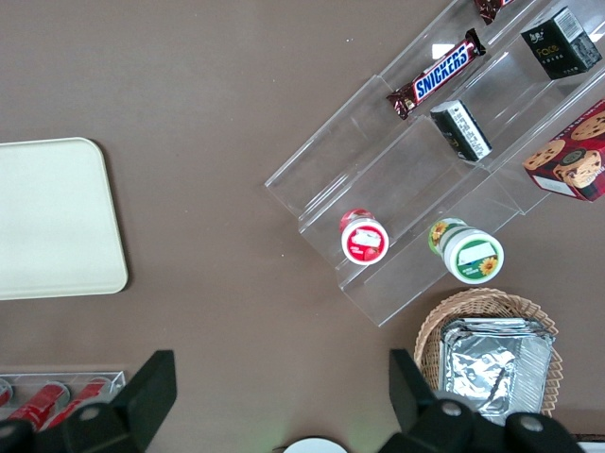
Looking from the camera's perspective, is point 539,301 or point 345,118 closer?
point 345,118

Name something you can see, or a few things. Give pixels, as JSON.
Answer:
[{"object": "cream tray", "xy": [52, 217]}]

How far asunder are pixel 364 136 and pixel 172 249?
36.1cm

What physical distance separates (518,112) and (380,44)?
0.22 metres

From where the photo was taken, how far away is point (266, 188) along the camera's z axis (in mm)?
594

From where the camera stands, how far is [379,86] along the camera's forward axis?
546mm

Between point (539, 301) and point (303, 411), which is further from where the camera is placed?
point (303, 411)

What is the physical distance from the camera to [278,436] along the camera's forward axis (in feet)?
2.31

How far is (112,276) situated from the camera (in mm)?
635

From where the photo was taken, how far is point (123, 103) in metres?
0.57

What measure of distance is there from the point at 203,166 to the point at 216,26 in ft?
0.66

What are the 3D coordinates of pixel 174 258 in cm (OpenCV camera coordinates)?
(-22.4, 5.8, 62.7)

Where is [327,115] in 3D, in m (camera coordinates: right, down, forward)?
(0.029, -0.163, 0.562)

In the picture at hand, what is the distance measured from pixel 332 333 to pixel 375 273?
0.521 ft

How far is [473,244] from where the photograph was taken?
0.35 meters

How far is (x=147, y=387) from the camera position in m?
0.12

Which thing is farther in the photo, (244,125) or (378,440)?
(378,440)

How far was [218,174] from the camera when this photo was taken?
59.1 cm
